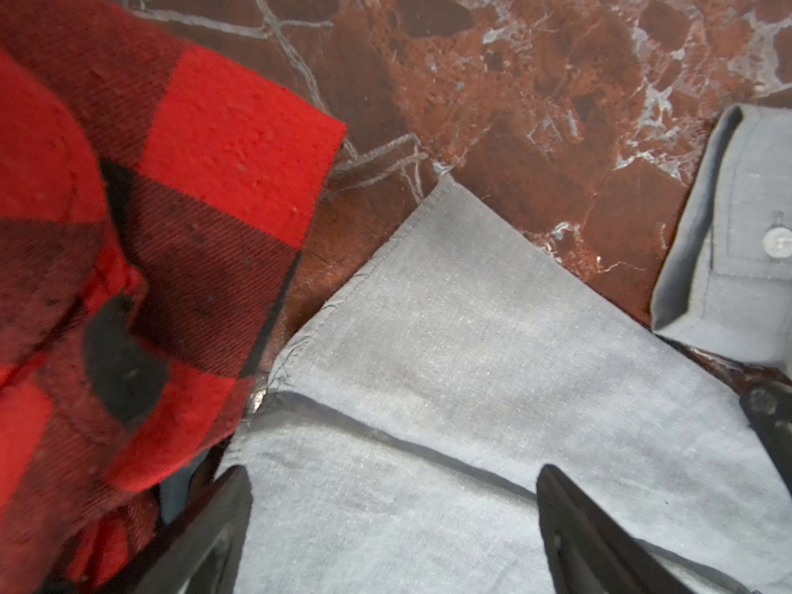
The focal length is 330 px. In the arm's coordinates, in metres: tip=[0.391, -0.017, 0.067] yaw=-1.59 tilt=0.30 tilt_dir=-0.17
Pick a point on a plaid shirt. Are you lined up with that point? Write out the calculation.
Plaid shirt: at (50, 448)
Going straight down, the gripper lands at: (384, 397)
Offset right in the picture ~ -0.066 m
Offset up in the picture ~ 0.028 m (measured parallel to the ground, though from here the point appears below the landing spot)
Picture right, in the arm's axes = (cos(yaw), sin(yaw)) = (cos(-1.59), sin(-1.59)) = (-0.019, -1.000)
Picture up, in the arm's axes = (-sin(yaw), cos(yaw)) = (1.000, -0.019)
Move = offset right * picture right + offset up * picture up = -0.066 * (-0.019, -1.000) + 0.028 * (1.000, -0.019) = (0.029, 0.065) m
Goal = tip + move = (0.391, -0.017) + (0.029, 0.065) = (0.420, 0.048) m
Distance to move = sqrt(0.029**2 + 0.065**2) = 0.071 m
Lined up (within 0.02 m)? 0.071 >= 0.02, so no
